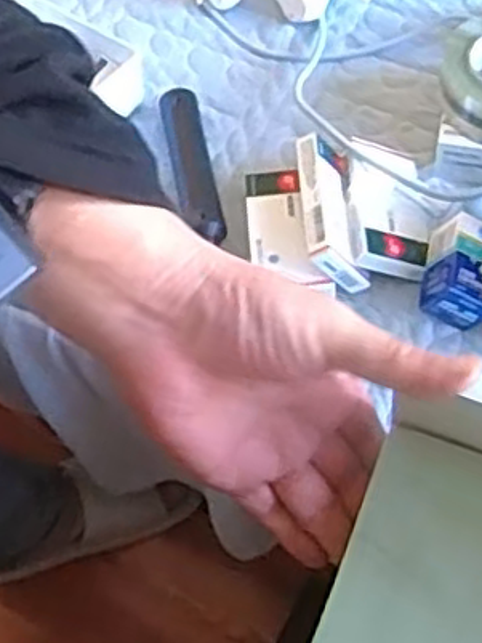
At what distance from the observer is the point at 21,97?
0.335 metres

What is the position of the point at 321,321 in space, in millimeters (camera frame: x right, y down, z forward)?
(31, 0, 360)

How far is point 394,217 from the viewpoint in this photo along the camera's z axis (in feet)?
2.523

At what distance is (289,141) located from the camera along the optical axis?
33.54 inches

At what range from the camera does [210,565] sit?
1.118 m

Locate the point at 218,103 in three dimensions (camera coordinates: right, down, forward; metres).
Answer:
(-0.021, -0.208, 0.889)

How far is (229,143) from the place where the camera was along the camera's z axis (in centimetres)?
86.5

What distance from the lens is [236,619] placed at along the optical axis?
1.086m

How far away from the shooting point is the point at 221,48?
3.020 feet

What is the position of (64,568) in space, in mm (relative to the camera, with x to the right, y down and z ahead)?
(-200, 282, 1152)

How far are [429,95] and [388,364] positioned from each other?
0.571 meters

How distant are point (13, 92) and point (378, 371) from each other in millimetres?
165

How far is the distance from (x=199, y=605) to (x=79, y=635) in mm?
137

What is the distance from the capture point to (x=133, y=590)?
112.7cm

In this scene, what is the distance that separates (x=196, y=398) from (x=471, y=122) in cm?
48.3

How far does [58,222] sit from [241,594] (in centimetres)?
81.9

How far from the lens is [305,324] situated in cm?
35.9
